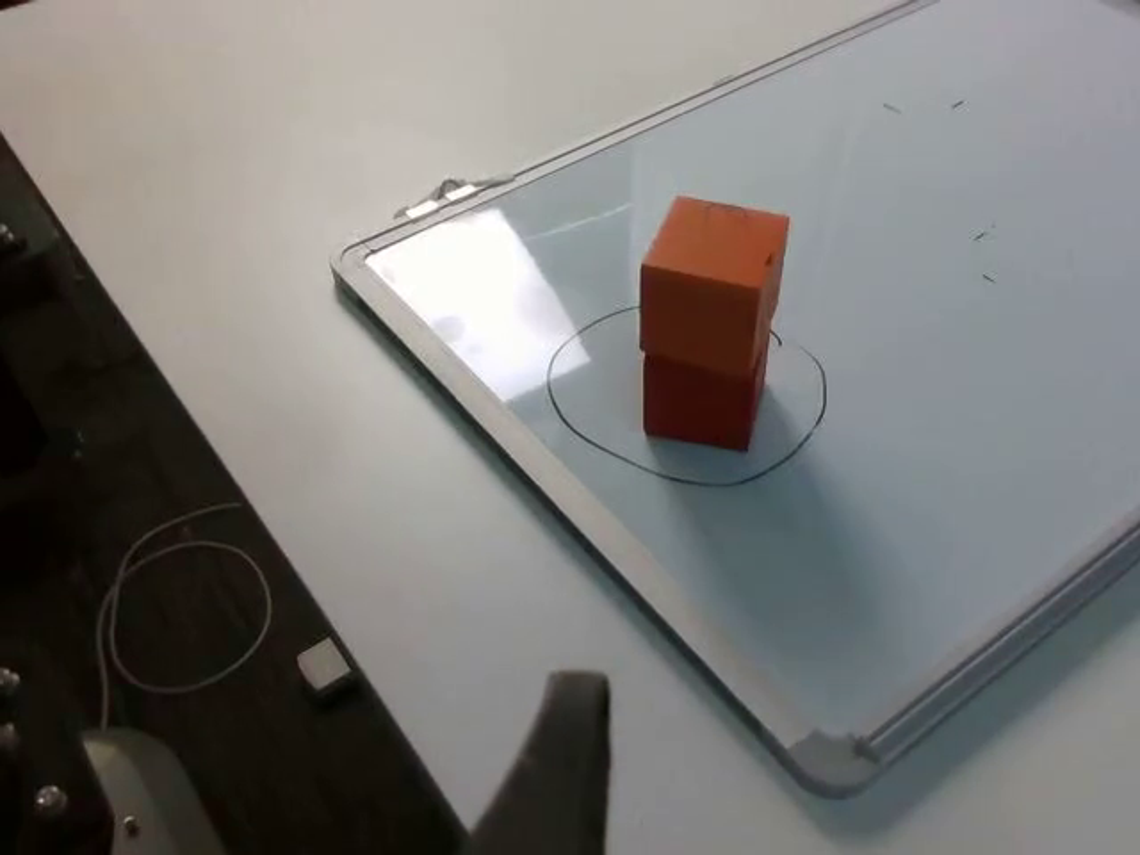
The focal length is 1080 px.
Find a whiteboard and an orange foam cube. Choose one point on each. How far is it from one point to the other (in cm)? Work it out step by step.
Whiteboard: pixel (932, 497), depth ≈ 47.6 cm
Orange foam cube: pixel (715, 262), depth ≈ 43.0 cm
Offset in the image plane ≈ 13.8 cm
Depth offset = 47.6 - 43.0 = 4.6 cm
Straight-line distance = √(offset in the image plane² + depth offset²) = √(13.8² + 4.6²) = 14.5 cm
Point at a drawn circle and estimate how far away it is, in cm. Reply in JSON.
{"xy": [595, 399], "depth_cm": 52.3}
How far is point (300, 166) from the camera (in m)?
0.673
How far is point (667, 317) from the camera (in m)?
0.445
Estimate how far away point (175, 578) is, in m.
1.466
